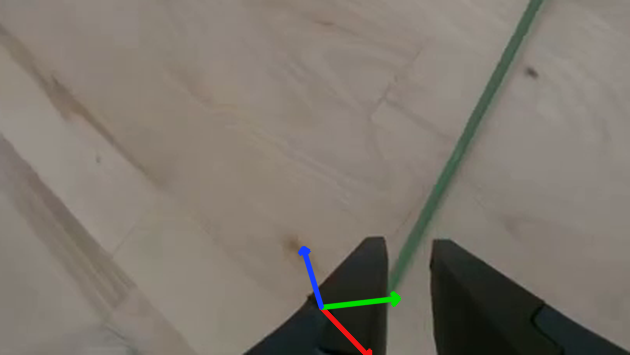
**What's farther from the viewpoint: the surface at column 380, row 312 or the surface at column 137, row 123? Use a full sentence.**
Of the pair the surface at column 380, row 312 and the surface at column 137, row 123, the one farther out is the surface at column 137, row 123.

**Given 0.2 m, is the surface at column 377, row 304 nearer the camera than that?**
Yes.

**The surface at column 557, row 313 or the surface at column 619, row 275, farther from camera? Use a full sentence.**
Of the surface at column 557, row 313 and the surface at column 619, row 275, the one farther from the camera is the surface at column 619, row 275.

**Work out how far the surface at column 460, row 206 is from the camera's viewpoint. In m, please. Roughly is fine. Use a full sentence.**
The estimated depth of the surface at column 460, row 206 from the camera is 0.21 m.

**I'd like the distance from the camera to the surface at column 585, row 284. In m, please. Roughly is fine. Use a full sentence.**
The camera sees the surface at column 585, row 284 at a depth of 0.19 m.

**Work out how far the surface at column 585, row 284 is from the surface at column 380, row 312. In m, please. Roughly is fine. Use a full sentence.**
The actual distance between the surface at column 585, row 284 and the surface at column 380, row 312 is close to 0.16 m.

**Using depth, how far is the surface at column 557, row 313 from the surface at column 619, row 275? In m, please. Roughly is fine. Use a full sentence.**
The surface at column 557, row 313 and the surface at column 619, row 275 are 0.15 m apart.

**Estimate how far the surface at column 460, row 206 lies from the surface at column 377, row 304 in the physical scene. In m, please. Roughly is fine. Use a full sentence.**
A straight line from the surface at column 377, row 304 to the surface at column 460, row 206 would be 0.15 m long.

